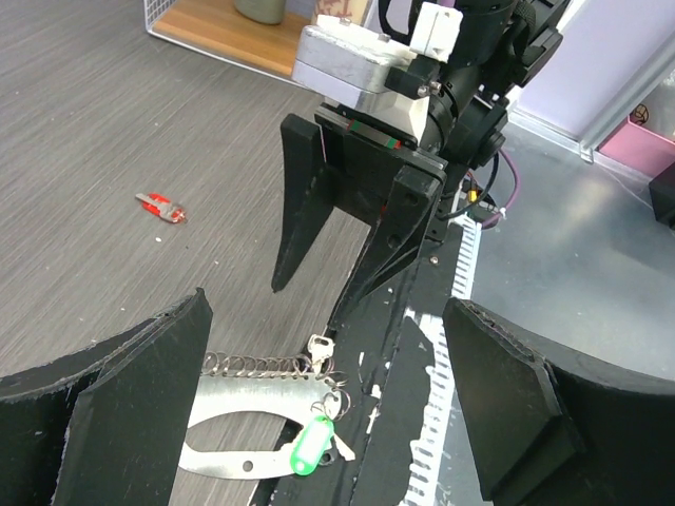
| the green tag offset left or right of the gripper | Left by 1.6 cm |
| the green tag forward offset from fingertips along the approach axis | 2.0 cm |
